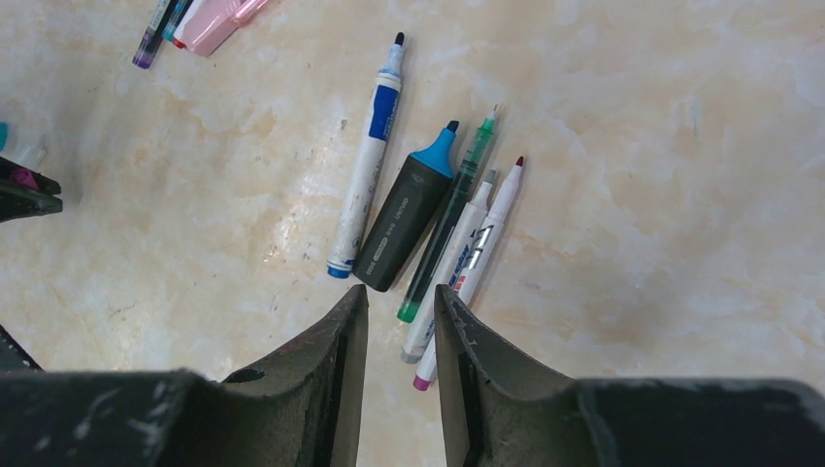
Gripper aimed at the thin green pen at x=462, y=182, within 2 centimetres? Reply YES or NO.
NO.

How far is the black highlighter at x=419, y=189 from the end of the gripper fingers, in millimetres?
82 millimetres.

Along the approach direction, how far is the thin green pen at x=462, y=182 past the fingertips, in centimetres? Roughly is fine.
8 centimetres.

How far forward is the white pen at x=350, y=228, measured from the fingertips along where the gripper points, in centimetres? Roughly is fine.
7 centimetres.

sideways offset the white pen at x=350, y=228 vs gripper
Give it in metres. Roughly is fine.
Left: 0.03 metres.

